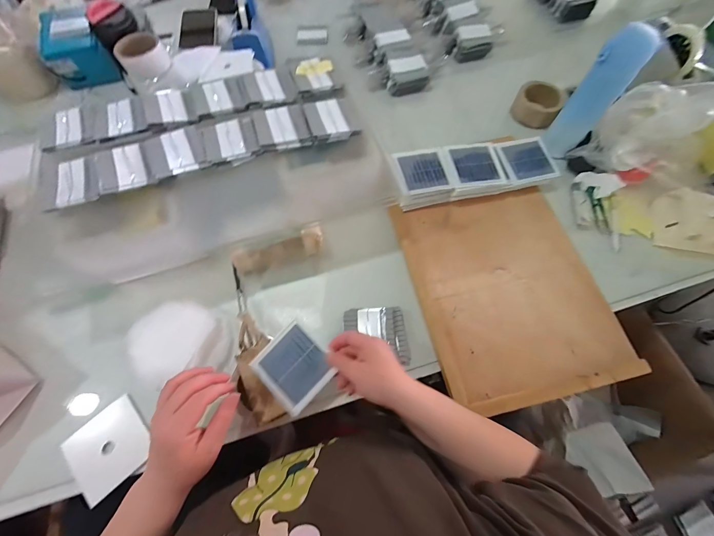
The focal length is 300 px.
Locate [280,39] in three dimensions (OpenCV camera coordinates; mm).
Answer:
(-200, -596, 794)

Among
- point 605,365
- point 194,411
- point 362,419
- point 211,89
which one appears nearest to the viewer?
point 194,411

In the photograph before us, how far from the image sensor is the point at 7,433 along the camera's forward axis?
443 millimetres

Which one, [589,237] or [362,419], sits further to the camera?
[362,419]

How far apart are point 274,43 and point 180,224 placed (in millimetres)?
618

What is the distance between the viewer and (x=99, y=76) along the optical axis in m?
0.698

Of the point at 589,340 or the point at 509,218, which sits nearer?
the point at 589,340

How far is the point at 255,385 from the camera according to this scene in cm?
42.1

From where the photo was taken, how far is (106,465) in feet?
1.389

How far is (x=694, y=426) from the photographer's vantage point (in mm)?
720

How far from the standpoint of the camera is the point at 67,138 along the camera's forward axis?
0.486 meters

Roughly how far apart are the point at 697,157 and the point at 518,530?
752 mm

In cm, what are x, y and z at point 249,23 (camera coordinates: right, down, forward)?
(-23.8, -53.7, 67.0)

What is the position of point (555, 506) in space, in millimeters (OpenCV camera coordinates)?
(158, 190, 242)

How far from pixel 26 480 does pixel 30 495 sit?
1.9 cm

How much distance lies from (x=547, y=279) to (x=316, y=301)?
1.310ft

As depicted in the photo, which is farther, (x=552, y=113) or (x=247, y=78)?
(x=552, y=113)

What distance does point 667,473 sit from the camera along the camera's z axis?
80.3cm

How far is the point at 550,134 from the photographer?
0.615 m

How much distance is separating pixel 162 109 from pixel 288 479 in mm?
578

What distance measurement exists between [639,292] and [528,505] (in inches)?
18.30

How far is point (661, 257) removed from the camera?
537mm

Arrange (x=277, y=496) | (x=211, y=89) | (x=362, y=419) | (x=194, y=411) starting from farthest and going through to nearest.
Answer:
(x=362, y=419), (x=211, y=89), (x=194, y=411), (x=277, y=496)
